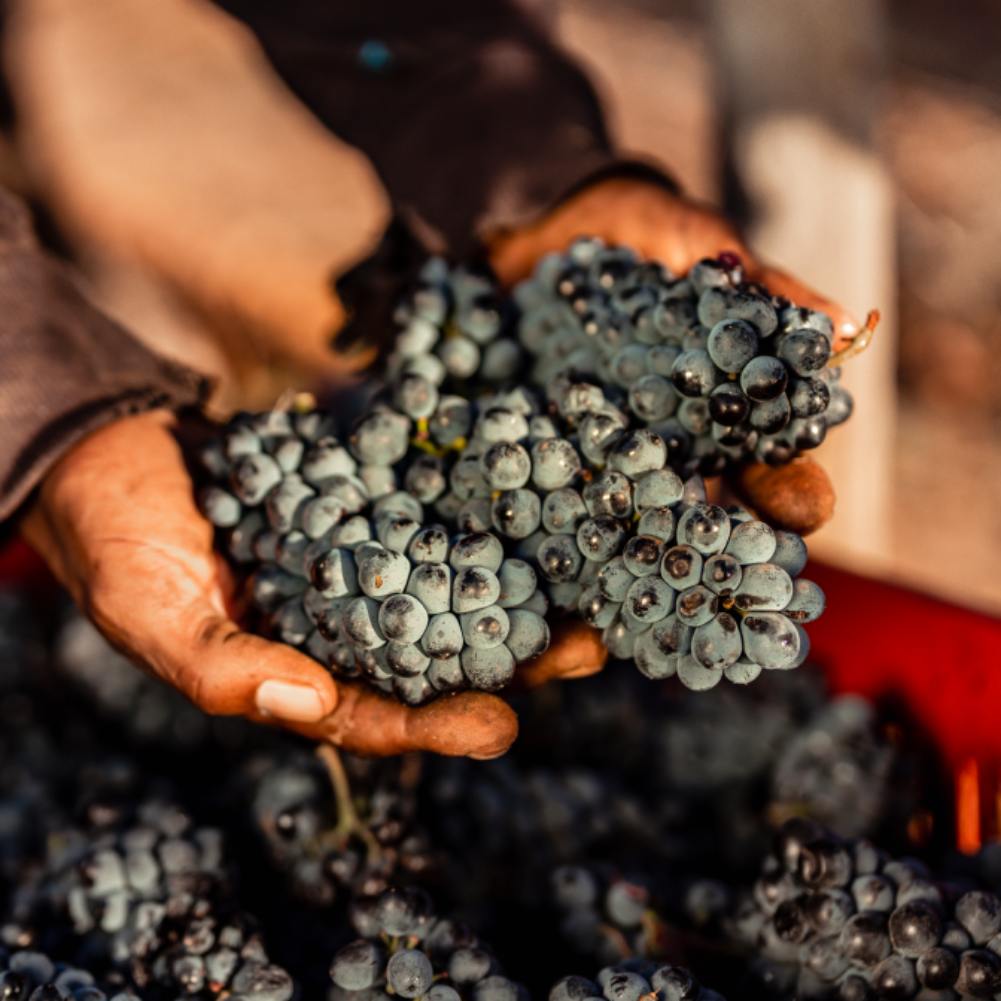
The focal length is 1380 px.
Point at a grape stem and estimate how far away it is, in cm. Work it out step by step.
Pixel: (347, 808)
Endpoints: (322, 744), (371, 867)
Apparent size = sqrt((371 - 322)^2 + (867 - 744)^2) = 132 px
Real size ≈ 4.1 cm
Depth = focal length * real size / apparent size = 1380 * 4.1 / 132 = 42.9 cm
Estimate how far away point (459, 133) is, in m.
0.537
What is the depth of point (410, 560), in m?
0.384
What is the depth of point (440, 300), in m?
0.469
